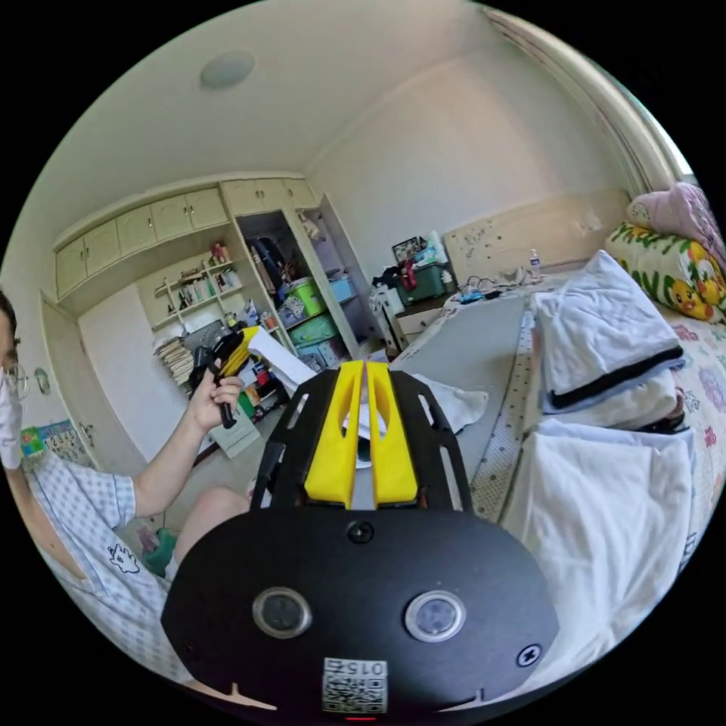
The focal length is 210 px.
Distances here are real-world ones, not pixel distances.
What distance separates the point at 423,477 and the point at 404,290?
9.190 feet

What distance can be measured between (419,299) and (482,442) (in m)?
2.424

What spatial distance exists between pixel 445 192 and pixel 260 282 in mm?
2598

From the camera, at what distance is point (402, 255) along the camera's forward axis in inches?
104.39

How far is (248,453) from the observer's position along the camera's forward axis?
2.265 meters

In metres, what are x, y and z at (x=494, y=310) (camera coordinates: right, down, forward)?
(0.898, -0.434, 1.297)

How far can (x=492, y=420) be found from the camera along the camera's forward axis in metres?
0.482

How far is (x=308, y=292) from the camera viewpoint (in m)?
3.023

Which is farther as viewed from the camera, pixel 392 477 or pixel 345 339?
pixel 345 339

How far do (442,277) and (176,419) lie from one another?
3963mm

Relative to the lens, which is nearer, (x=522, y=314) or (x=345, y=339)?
(x=522, y=314)

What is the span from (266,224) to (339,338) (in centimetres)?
229.2

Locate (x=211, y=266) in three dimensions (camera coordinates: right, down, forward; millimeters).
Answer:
(-2410, -1661, 2602)

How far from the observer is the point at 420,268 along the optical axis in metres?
2.311

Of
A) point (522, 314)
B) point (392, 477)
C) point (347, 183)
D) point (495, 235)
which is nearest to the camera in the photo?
point (392, 477)

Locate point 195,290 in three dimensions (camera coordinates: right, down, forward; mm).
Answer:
(-2461, -1188, 2396)

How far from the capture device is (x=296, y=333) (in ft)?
9.808

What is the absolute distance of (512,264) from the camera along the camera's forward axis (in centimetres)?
183.8

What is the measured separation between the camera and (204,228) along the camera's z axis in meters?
2.040

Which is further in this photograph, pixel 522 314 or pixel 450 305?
pixel 450 305

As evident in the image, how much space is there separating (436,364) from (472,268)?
195.7cm

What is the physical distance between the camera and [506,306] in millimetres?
1256

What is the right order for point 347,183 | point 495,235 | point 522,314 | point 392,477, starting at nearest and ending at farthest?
point 392,477 → point 522,314 → point 495,235 → point 347,183
